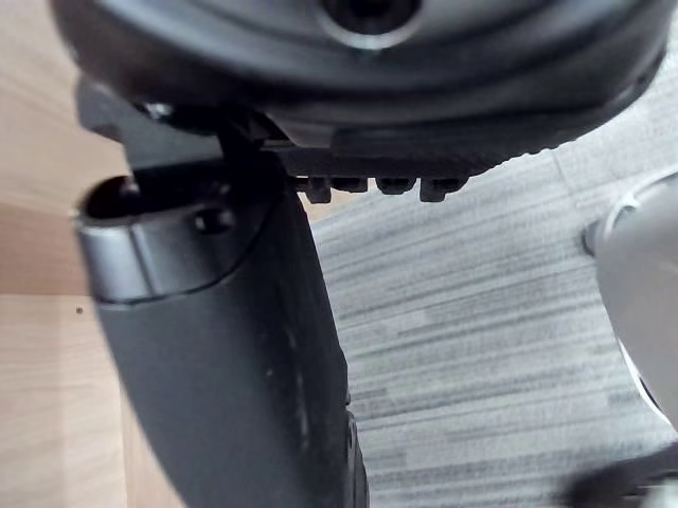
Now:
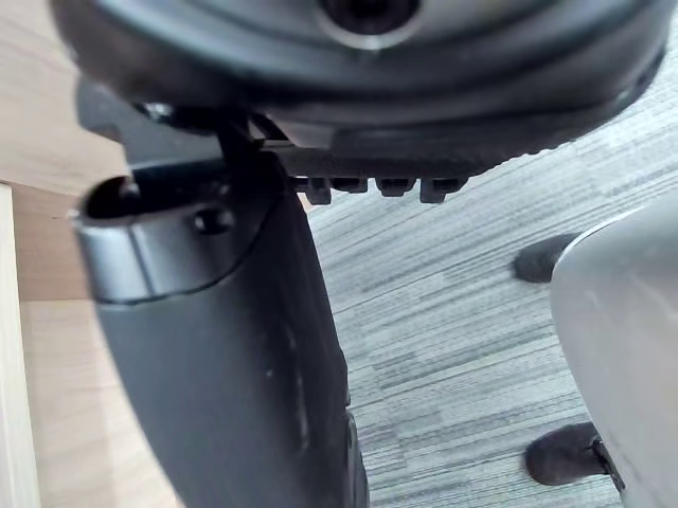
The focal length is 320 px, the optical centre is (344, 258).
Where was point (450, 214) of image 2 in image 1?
[438, 251]
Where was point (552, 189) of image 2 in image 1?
[545, 239]
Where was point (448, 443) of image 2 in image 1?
[409, 489]
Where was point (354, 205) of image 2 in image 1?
[342, 228]
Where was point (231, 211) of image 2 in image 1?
on the gripper
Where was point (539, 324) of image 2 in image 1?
[517, 378]
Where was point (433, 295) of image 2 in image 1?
[412, 332]
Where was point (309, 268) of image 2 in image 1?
on the gripper
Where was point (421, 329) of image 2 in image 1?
[395, 366]
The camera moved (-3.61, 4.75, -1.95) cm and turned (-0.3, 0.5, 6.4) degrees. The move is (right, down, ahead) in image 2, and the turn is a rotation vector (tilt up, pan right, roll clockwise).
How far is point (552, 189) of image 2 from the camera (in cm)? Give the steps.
In image 1: (545, 239)
Lens distortion: small
Corrected for the turn = (545, 239) rotated by (0.3, -0.5, -6.4) degrees = (538, 215)
Parallax in y = 215 − 189 = 26 px
Pixels from centre = 215 − 258 = -43 px
Depth = (focal length × move down − pixels from centre × move ahead) ÷ parallax = (320 × 4.75 − (-43) × (-1.95)) ÷ 26 = (1520 − 83.85) ÷ 26 = 1436.15 ÷ 26 = 55.2 cm
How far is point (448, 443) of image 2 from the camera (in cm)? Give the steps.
In image 1: (409, 489)
Lens distortion: small
Corrected for the turn = (409, 489) rotated by (0.3, -0.5, -6.4) degrees = (431, 478)
Parallax in y = 478 − 443 = 35 px
Pixels from centre = 478 − 258 = 220 px
Depth = (focal length × move down − pixels from centre × move ahead) ÷ parallax = (320 × 4.75 − 220 × (-1.95)) ÷ 35 = (1520 − (-429)) ÷ 35 = 1949 ÷ 35 = 55.7 cm
